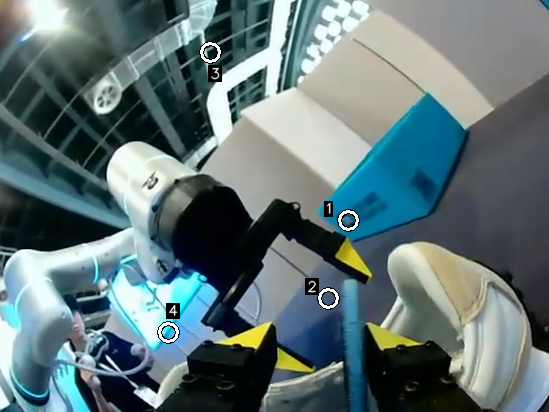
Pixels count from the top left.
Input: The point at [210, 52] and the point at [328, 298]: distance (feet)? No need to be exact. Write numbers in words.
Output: eighteen feet
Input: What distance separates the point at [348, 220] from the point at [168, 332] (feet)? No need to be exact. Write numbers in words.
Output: six feet
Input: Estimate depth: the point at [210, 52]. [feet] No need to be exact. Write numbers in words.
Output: fourteen feet
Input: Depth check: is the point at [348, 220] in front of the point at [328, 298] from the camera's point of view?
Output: no
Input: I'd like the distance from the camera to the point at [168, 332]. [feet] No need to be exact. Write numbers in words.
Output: five feet
